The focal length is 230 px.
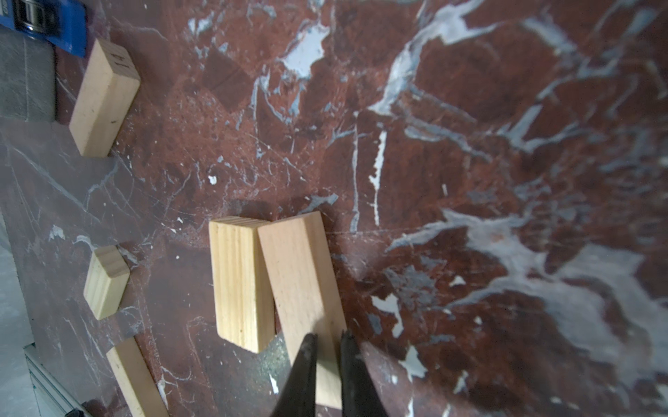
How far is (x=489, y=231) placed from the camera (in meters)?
0.07

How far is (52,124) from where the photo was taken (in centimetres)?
22.0

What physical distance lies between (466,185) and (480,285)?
0.03 m

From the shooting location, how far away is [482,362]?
3.25 inches

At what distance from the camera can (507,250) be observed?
7.4cm

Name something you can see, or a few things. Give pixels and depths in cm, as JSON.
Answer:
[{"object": "striped block", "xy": [240, 285], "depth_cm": 11.2}, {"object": "slanted block", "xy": [300, 275], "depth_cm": 9.5}]

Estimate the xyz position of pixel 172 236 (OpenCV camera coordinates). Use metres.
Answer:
(-0.102, 0.017, 0.158)

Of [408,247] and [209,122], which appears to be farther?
[209,122]

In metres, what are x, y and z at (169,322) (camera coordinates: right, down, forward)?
(-0.118, 0.080, 0.178)

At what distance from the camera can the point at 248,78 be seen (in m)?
0.11

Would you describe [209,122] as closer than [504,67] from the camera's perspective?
No

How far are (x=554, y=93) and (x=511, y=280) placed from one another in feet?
0.17

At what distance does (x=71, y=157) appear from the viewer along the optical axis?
0.697 ft

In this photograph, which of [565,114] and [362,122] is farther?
[362,122]

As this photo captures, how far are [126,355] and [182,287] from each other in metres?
0.11

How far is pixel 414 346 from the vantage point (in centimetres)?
9.3

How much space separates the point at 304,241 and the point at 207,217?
3.05 inches

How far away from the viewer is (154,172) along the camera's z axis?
0.512ft
